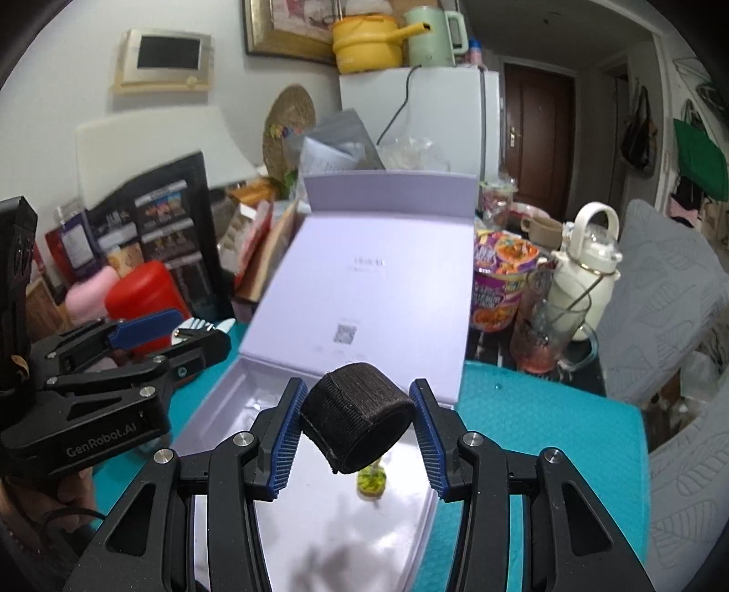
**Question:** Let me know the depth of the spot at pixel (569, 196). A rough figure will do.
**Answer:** 98 inches

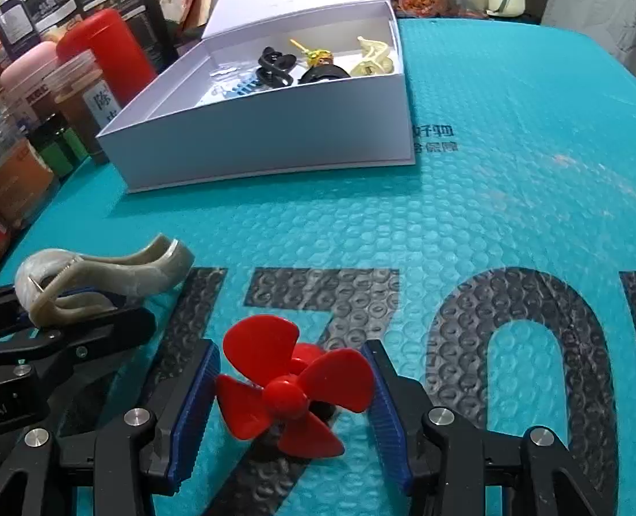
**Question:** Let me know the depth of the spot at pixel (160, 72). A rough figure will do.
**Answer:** 18 inches

